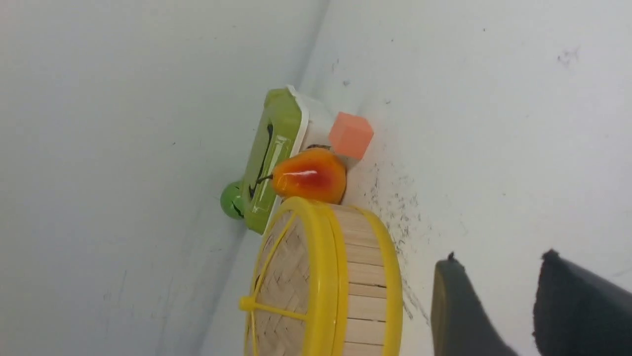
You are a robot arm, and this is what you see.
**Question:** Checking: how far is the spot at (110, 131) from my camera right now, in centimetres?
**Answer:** It's roughly 82.0 centimetres from the lens.

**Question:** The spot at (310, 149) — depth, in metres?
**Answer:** Estimated at 0.549 metres.

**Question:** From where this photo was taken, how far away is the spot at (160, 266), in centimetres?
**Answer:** 101.5 centimetres.

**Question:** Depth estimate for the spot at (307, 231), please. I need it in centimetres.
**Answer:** 40.6 centimetres or so.

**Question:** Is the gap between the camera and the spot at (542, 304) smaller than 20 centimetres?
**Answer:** yes

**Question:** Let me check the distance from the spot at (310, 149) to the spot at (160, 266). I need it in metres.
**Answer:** It comes to 0.627 metres.

